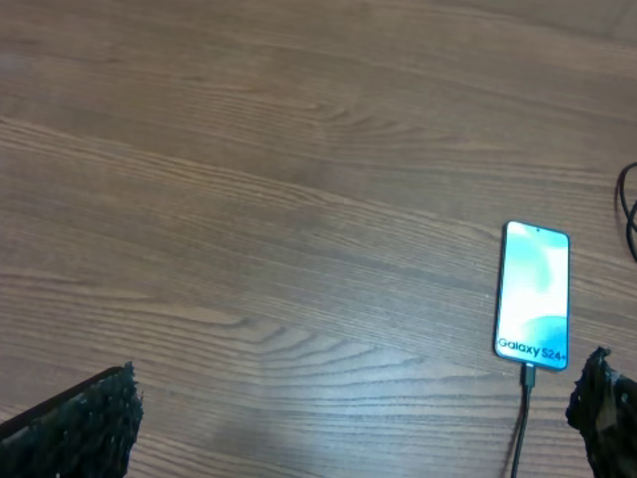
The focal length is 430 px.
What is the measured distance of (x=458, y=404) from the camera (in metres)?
0.407

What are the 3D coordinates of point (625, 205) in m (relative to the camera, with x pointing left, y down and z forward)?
(-0.371, -0.041, 0.495)

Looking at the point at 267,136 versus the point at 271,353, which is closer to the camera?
the point at 271,353

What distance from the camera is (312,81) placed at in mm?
562

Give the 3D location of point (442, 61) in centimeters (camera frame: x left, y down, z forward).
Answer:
(-17.3, -24.7, 59.0)

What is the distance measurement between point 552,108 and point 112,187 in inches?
22.19

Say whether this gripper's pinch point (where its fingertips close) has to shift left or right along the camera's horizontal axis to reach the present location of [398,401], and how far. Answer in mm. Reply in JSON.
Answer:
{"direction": "right", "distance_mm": 72}

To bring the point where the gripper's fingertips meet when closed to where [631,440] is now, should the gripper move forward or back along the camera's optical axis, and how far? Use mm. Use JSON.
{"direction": "back", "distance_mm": 22}

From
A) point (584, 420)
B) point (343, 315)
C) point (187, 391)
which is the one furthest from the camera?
point (343, 315)

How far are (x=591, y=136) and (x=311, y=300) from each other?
0.433 metres

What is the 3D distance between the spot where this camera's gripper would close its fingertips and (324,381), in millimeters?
333

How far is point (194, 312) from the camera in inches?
17.10

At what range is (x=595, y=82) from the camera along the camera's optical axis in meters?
0.588

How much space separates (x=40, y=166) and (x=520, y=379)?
562mm

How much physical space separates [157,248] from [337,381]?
0.755ft

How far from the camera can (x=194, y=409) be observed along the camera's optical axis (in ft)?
1.308

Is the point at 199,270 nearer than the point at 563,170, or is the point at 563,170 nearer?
the point at 199,270

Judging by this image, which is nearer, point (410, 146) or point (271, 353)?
point (271, 353)

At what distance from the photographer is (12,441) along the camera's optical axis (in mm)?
66

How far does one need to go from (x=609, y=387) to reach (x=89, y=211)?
19.69 inches

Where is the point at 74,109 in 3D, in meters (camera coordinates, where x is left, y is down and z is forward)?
(0.289, -0.154, 0.529)

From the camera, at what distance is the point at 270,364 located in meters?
0.417

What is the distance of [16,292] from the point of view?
17.18 inches

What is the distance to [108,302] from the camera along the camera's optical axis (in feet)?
1.430

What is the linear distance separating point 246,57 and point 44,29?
26.3 cm

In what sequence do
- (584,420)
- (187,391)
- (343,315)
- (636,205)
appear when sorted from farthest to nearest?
(636,205)
(343,315)
(187,391)
(584,420)

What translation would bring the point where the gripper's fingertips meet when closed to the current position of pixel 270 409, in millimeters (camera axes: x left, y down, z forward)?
(49, 124, 305)
